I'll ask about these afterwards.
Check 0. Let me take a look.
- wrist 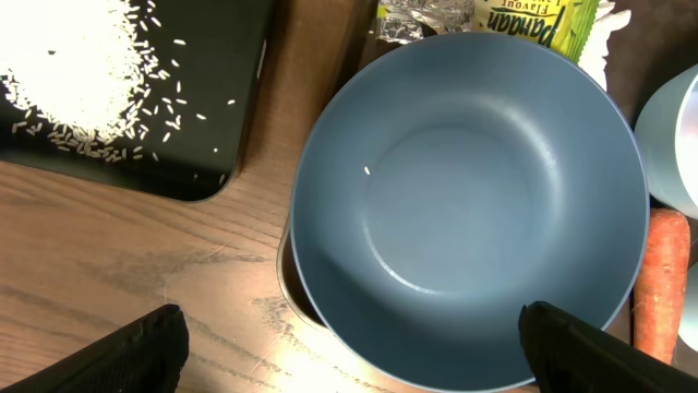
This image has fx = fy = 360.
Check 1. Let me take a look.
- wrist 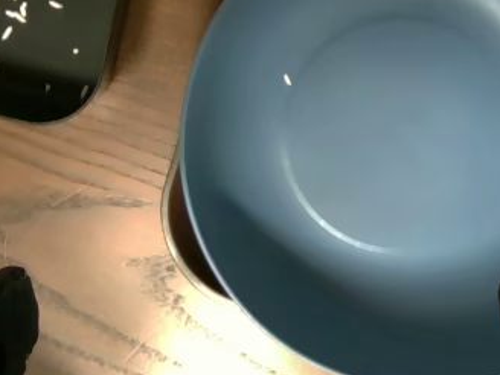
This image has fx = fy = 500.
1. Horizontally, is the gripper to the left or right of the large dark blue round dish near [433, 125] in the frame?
left
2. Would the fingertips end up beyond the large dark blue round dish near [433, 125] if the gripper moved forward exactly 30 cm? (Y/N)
Y
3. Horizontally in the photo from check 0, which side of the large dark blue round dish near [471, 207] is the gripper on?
left
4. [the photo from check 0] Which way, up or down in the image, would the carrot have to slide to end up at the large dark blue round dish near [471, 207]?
up
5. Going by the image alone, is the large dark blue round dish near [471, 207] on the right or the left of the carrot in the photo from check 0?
left
